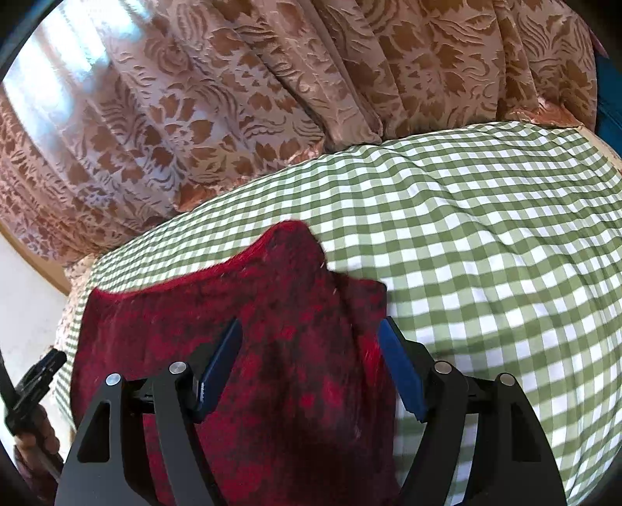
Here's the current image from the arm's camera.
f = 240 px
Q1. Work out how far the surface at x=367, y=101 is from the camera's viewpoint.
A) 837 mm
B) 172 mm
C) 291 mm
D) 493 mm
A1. C)

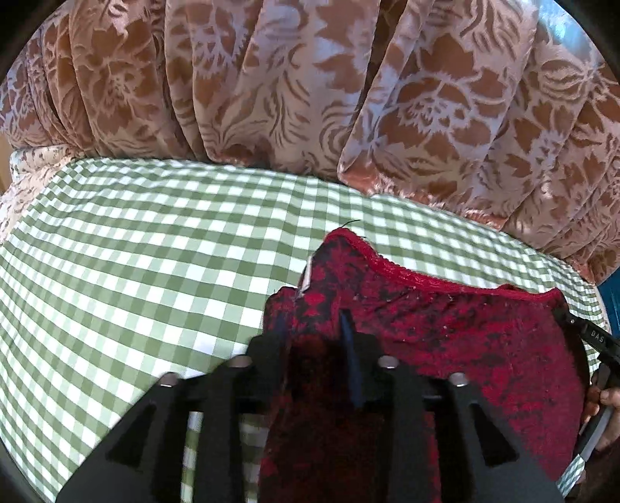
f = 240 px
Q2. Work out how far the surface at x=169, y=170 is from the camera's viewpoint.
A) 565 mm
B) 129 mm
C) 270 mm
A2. C)

